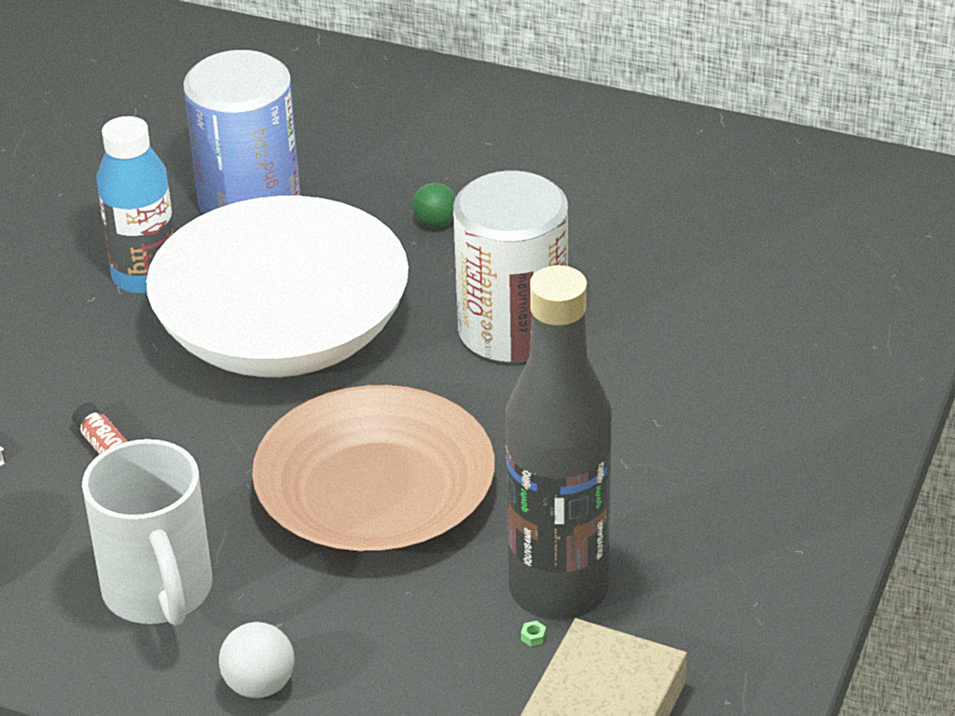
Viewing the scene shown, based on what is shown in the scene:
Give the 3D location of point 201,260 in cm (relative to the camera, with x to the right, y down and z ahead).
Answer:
(-18.9, -6.7, 164.1)

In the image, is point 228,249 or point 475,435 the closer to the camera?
point 475,435

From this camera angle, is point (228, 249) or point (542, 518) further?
point (228, 249)

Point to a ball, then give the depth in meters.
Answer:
(256,660), 1.346 meters

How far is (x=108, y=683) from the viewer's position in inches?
54.52

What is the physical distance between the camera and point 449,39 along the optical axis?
1872 mm

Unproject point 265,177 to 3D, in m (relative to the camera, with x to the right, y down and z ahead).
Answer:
(-0.149, -0.127, 1.682)

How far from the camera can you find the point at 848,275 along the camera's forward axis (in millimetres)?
1657

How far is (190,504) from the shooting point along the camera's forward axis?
4.536 ft

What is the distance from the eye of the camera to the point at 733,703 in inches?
53.64

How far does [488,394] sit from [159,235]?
0.846ft

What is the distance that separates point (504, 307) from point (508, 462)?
0.218 meters

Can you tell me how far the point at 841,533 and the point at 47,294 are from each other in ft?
1.897

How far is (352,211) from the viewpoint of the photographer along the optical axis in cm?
164.3

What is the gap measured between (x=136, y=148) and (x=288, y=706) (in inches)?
16.71

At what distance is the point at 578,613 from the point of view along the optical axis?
55.70 inches

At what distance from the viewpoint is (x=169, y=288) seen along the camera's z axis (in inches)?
63.45

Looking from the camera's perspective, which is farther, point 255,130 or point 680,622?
point 255,130
